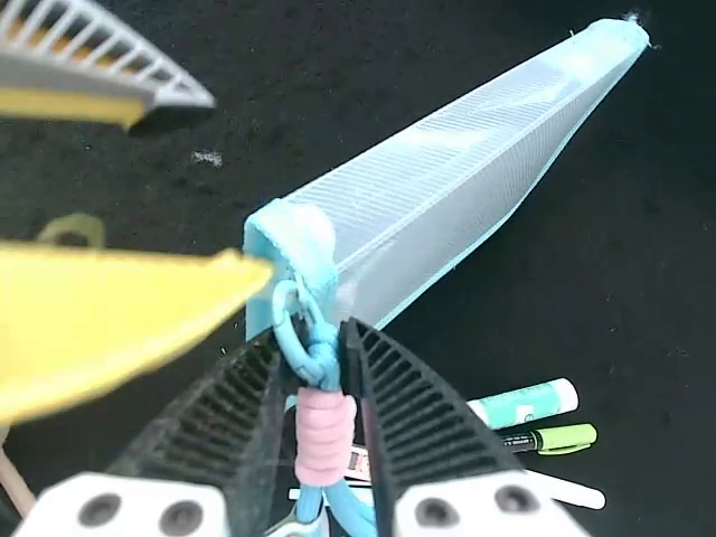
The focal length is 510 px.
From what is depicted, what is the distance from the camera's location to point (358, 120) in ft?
1.025

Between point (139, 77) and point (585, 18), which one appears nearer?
point (139, 77)

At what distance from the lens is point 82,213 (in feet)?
0.947

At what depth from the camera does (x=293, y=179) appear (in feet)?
1.001

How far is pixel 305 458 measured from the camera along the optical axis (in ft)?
0.442

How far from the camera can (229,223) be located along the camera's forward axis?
0.298 meters

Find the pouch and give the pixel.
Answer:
(448, 190)

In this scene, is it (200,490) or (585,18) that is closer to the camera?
(200,490)

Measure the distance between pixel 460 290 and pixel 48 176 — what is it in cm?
24.9

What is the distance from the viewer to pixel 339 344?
13.3 centimetres

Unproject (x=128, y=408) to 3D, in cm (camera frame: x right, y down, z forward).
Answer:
(-12.5, 8.2, 28.4)

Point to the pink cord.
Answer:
(321, 432)

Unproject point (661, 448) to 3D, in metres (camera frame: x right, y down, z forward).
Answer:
(0.201, 0.121, 0.331)

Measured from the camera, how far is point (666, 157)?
34.0 centimetres

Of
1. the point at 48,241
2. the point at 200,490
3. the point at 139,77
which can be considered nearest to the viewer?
the point at 200,490

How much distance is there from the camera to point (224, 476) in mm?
84

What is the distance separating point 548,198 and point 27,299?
1.016ft

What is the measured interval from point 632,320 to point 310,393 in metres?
0.280

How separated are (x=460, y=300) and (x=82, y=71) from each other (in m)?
0.250
